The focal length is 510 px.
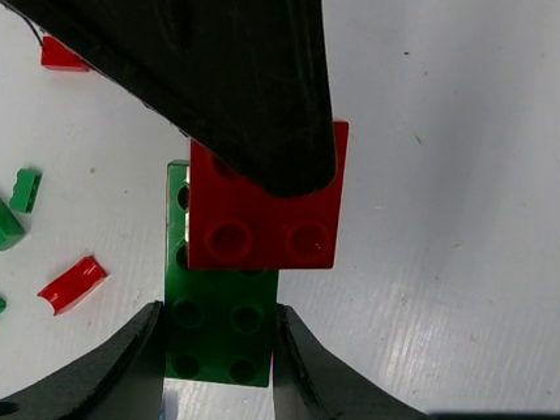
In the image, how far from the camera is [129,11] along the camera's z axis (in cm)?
7.9

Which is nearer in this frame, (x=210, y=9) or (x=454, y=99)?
(x=210, y=9)

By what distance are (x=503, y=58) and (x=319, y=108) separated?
223 millimetres

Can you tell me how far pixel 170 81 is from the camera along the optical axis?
83mm

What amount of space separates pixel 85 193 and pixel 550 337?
26.5 cm

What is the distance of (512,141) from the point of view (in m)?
0.28

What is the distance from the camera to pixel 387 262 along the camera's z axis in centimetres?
27.8

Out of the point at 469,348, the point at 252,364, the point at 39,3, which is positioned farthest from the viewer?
the point at 469,348

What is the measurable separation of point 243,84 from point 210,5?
13 mm

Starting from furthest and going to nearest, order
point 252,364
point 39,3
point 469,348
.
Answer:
point 469,348 → point 252,364 → point 39,3

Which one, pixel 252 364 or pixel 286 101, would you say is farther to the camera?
pixel 252 364

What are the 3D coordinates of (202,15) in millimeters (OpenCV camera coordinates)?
(-12, -30, 82)

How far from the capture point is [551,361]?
0.27m

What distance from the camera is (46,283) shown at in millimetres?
285

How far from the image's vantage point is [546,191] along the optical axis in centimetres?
27.5

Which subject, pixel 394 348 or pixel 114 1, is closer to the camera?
pixel 114 1

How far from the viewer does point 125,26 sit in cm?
7.9

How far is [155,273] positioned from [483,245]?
7.00 inches

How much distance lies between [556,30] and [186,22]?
255mm

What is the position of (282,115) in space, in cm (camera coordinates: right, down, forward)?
(0.0, -1.6, 8.9)

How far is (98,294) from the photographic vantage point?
284 millimetres

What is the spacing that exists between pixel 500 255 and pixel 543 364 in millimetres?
63

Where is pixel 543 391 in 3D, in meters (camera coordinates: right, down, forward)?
(0.140, 0.097, 0.274)
